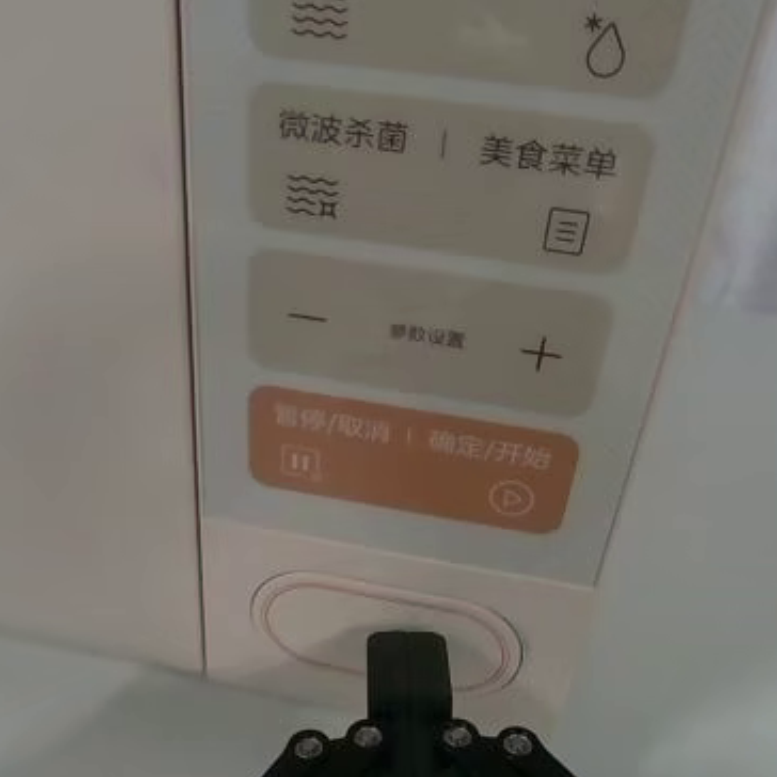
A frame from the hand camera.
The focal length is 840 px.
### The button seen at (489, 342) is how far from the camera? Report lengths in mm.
Seen from the camera, the button seen at (489, 342) lies at a depth of 138 mm.

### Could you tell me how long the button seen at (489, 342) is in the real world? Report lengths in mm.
The length of the button seen at (489, 342) is about 59 mm.

